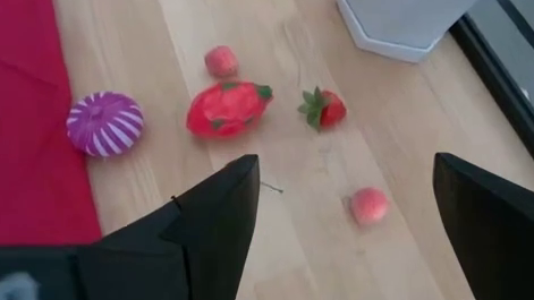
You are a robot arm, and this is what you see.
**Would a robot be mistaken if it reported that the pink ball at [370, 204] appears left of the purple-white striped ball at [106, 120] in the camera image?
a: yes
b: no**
a

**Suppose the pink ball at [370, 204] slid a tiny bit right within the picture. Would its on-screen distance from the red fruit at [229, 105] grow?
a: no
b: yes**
b

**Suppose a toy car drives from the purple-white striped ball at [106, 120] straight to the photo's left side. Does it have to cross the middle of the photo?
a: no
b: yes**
a

